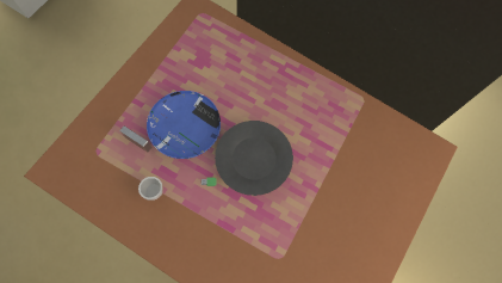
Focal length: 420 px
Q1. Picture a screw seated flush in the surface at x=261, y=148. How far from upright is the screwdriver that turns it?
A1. 0 deg

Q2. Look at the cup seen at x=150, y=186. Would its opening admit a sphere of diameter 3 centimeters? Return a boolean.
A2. true

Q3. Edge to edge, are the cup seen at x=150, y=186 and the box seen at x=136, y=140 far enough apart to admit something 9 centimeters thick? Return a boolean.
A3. false

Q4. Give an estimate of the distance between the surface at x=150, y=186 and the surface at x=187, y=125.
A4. 16 centimeters

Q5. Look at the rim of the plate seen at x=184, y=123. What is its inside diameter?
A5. 16 centimeters

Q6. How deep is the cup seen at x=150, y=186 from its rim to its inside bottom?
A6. 3 centimeters

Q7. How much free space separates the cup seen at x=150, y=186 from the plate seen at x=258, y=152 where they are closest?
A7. 12 centimeters

